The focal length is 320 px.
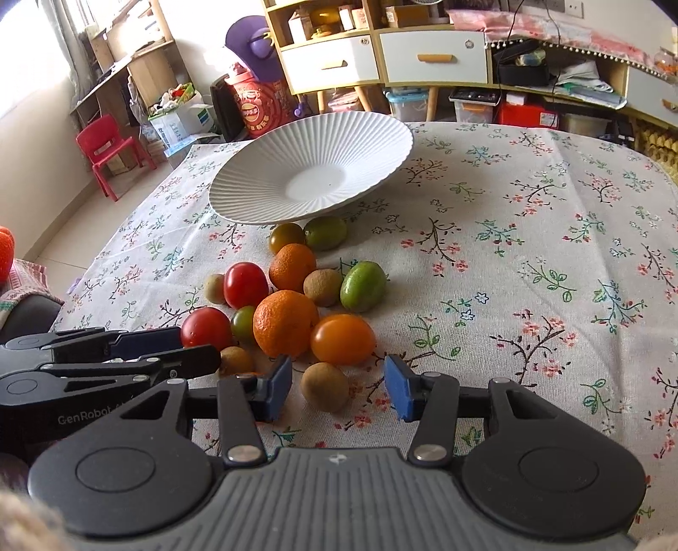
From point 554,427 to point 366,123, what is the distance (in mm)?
344

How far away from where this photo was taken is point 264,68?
3.494 ft

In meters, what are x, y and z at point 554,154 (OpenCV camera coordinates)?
(0.244, -0.150, 0.266)

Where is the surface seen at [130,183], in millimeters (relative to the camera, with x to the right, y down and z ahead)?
(-1273, -647, 1573)

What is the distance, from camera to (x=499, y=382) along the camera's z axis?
0.275ft

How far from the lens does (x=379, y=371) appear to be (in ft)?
0.583

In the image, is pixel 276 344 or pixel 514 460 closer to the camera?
pixel 514 460

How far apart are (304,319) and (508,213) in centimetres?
18.8

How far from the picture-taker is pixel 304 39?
908 mm

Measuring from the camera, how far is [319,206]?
0.256 metres

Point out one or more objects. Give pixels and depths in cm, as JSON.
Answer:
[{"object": "large mandarin", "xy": [286, 323], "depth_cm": 18.0}, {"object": "green fruit", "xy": [363, 286], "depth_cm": 19.8}, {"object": "brown longan", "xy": [324, 387], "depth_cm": 16.2}, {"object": "orange-yellow tomato", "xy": [343, 339], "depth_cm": 17.4}, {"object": "empty white ribbed plate", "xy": [309, 178], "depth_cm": 32.5}]

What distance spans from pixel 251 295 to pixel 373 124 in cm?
23.4

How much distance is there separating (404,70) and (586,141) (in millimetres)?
850

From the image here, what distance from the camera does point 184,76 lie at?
1404 mm

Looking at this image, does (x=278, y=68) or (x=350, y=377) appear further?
(x=278, y=68)

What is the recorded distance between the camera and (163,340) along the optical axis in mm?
192

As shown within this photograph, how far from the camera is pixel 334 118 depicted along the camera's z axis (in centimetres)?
34.3

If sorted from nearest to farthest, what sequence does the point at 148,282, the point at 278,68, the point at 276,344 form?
the point at 276,344 → the point at 148,282 → the point at 278,68
